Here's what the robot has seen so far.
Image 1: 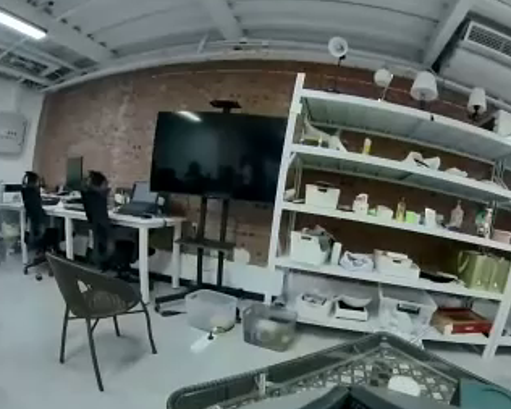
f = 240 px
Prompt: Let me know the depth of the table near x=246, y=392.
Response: 1.2 feet.

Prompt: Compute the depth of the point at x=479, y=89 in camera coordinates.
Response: 4.6 feet.

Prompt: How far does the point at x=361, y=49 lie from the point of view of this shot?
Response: 7.8 feet.

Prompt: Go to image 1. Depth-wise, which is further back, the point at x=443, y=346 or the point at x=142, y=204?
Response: The point at x=142, y=204.

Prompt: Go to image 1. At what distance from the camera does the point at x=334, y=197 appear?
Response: 5.5 feet.

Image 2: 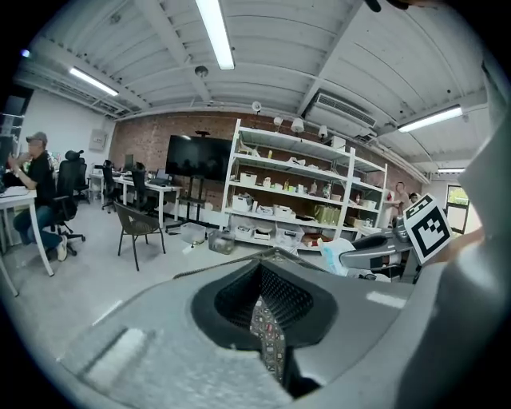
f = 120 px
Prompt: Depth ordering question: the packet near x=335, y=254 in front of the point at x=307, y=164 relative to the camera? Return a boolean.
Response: True

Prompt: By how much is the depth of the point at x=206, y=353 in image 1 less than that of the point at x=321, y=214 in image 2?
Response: 1.3 feet.

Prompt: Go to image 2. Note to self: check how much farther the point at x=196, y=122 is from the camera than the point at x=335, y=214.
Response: 1.1 feet.

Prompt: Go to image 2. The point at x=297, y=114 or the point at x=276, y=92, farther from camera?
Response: The point at x=297, y=114.

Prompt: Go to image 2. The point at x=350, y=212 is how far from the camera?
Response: 7.9 feet.

